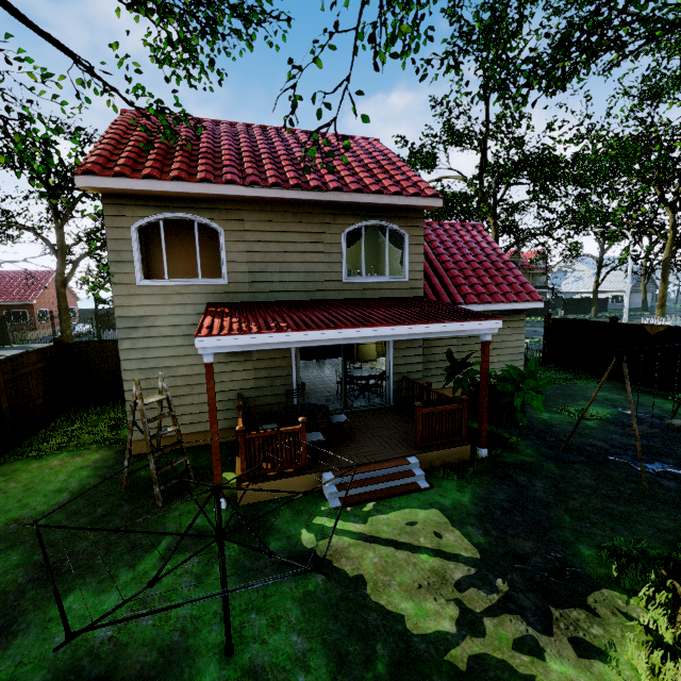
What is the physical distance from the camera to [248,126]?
11633mm

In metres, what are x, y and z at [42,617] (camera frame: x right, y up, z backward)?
(-3.61, -3.35, -4.11)

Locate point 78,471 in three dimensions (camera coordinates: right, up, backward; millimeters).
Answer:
(-5825, -2919, -7562)

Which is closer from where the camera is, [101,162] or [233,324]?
[233,324]

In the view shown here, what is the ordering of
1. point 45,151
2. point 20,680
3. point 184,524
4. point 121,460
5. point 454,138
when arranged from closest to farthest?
point 20,680
point 184,524
point 45,151
point 121,460
point 454,138

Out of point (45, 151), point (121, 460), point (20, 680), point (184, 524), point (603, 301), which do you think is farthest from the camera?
point (603, 301)

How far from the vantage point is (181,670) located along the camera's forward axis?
349 cm

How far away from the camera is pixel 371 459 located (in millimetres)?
7027

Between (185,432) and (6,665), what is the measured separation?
5.16 m

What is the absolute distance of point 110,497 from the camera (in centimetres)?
656

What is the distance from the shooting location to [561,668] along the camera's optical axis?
3.42 meters

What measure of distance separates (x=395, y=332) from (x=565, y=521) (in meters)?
4.17

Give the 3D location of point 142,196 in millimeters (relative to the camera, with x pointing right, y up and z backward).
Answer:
(-4489, 3262, -7703)

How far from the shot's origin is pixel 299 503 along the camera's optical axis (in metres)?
6.21

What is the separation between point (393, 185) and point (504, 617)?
9.05 meters

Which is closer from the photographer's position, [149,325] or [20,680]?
[20,680]

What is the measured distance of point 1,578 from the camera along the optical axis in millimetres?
4711

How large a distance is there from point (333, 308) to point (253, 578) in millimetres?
5410

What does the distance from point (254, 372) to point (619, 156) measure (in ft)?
30.7

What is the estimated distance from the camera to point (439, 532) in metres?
5.39

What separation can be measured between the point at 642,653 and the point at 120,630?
5.57 m

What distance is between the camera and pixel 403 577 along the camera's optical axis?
15.0 ft

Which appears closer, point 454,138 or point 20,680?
point 20,680
